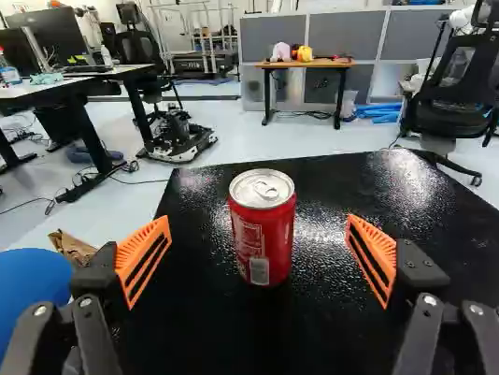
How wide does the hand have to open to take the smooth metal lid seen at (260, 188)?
The smooth metal lid seen at (260, 188): about 5.4 cm.
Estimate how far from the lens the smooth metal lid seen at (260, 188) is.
The camera is 18.7 cm from the smooth metal lid seen at (260, 188).
